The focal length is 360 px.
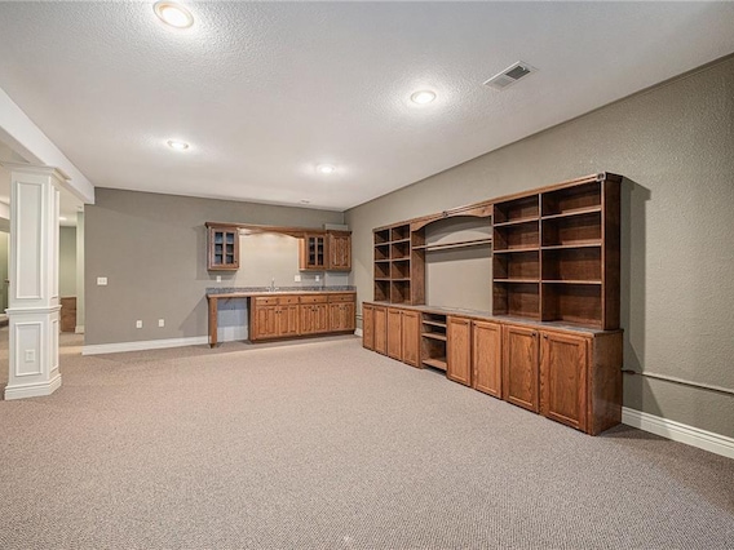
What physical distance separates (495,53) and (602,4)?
59cm

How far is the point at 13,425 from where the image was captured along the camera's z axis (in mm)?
2956

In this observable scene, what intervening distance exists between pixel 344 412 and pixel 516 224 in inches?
103

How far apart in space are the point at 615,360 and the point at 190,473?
3.32 metres

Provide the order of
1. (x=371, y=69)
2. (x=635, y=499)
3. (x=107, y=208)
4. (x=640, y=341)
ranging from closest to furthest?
(x=635, y=499) < (x=371, y=69) < (x=640, y=341) < (x=107, y=208)

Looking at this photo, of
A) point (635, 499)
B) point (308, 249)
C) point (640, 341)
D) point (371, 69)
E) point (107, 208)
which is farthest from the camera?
point (308, 249)

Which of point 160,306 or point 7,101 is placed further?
point 160,306

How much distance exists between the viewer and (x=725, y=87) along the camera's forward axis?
2514 mm

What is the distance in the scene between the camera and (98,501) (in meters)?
1.96

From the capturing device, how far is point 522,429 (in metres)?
2.95

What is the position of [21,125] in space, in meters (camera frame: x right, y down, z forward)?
(-3.01, -1.30, 3.02)

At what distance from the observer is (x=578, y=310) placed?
11.3 ft

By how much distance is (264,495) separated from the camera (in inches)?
80.0

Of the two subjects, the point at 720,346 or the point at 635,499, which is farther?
the point at 720,346

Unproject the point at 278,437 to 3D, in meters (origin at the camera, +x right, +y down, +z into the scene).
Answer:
(-0.69, 1.26, 2.76)

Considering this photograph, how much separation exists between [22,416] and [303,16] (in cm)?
406

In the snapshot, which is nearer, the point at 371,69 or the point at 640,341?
the point at 371,69

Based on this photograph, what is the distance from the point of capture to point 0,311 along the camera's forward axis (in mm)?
9722

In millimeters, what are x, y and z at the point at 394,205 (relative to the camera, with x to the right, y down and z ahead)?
(471, -1197, 6173)

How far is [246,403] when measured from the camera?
3.46m

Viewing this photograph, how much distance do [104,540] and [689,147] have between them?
4397 mm

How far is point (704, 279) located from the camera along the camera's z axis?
2.62 m

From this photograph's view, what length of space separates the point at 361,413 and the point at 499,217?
2.59 m
